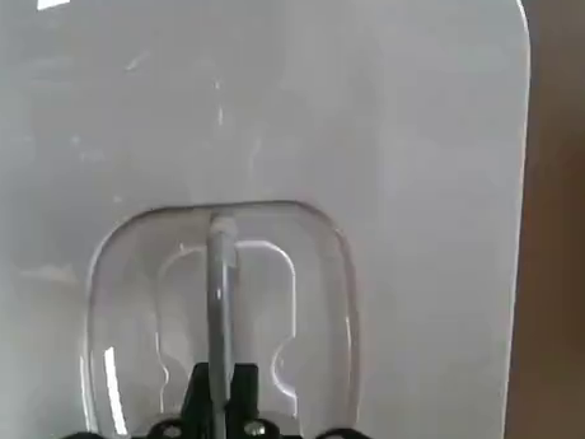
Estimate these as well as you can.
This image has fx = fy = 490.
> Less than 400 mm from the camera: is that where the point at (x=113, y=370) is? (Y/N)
Y
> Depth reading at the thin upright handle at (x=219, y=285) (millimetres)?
about 154 mm
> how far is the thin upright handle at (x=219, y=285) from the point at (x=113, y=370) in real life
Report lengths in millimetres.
about 48 mm
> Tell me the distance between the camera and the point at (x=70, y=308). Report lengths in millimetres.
about 153 mm
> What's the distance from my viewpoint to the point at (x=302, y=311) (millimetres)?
about 174 mm
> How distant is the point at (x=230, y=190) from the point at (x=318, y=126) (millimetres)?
about 35 mm
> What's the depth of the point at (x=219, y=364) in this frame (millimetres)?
about 146 mm
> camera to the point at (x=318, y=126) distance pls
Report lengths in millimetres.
about 161 mm
